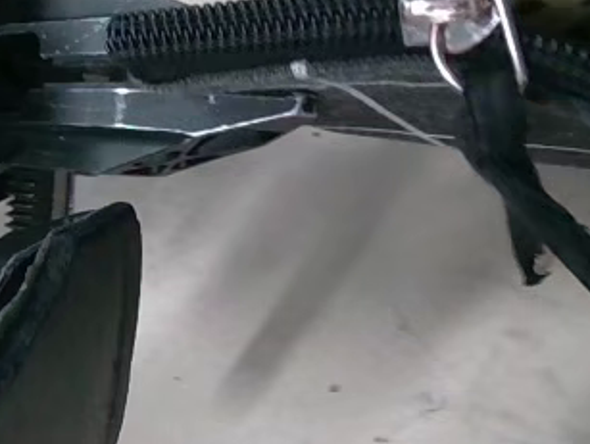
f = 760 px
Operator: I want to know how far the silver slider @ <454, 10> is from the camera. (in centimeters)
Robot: Its depth is about 6.9 centimeters.
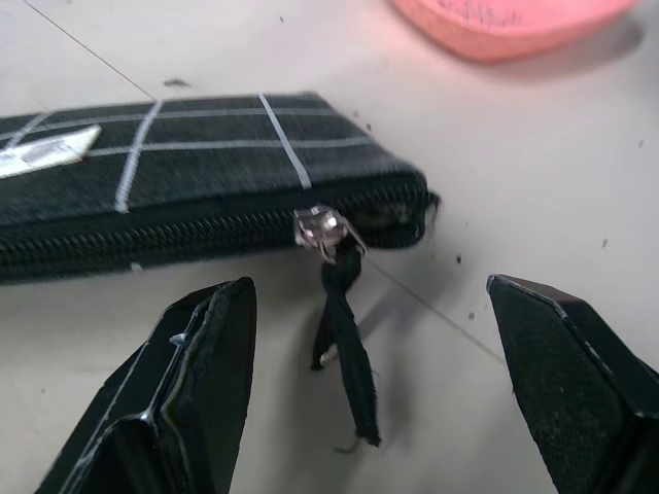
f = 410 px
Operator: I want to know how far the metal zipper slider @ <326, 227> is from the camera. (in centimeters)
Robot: Its depth is about 9.4 centimeters.
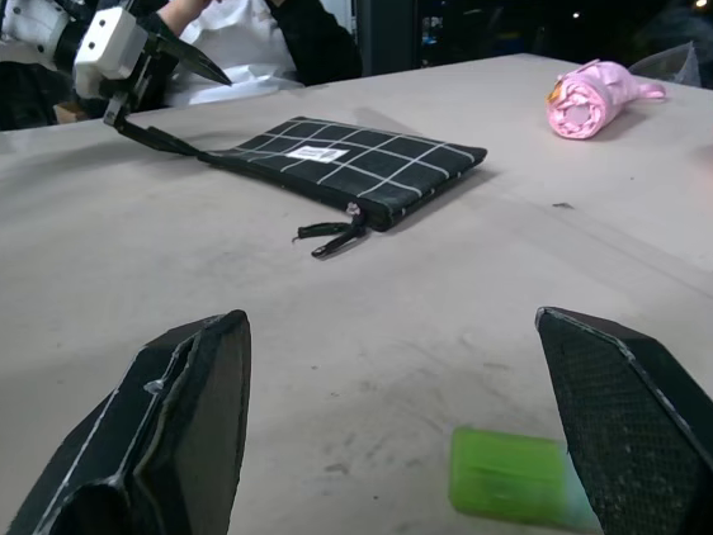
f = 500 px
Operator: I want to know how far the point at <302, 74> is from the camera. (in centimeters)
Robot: Its depth is about 92.9 centimeters.
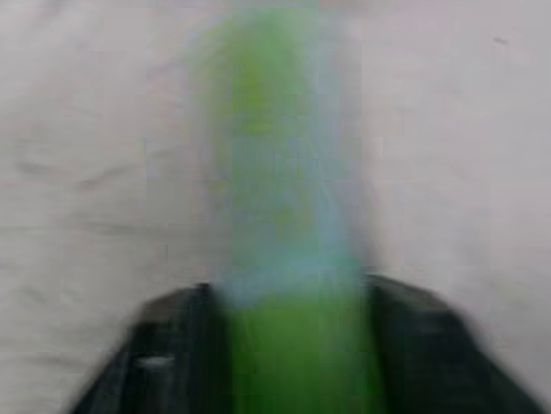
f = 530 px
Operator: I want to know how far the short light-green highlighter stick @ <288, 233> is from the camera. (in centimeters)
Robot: Its depth is about 9.5 centimeters.
